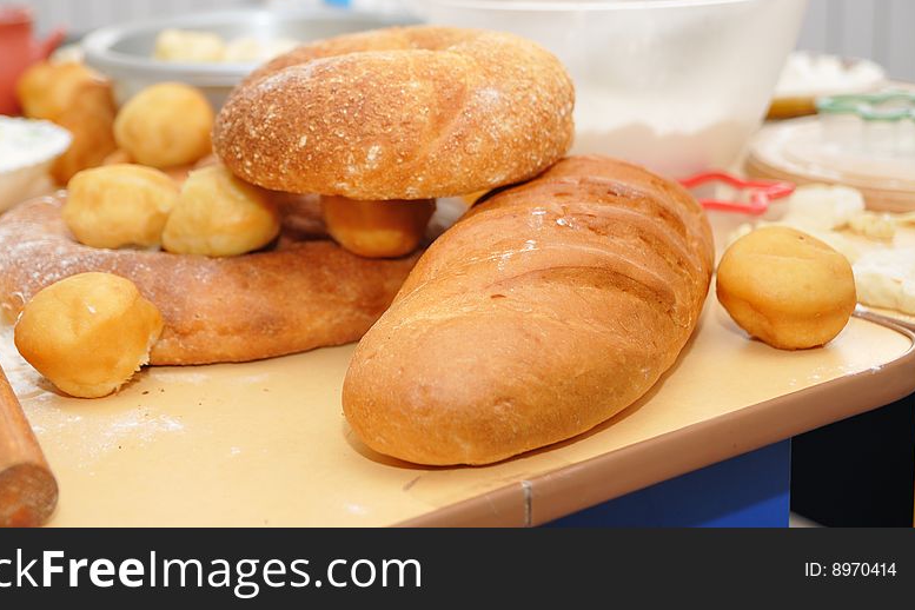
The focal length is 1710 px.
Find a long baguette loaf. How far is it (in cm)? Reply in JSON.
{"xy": [534, 316], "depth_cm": 85.8}
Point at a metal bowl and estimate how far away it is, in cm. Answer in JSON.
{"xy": [234, 22], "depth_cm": 154.7}
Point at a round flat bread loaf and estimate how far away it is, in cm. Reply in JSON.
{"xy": [400, 115], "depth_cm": 93.6}
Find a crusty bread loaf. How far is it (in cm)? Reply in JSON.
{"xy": [197, 284], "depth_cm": 98.7}
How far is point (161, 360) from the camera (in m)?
0.98
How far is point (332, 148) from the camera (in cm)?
93.8
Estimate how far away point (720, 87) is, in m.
1.17
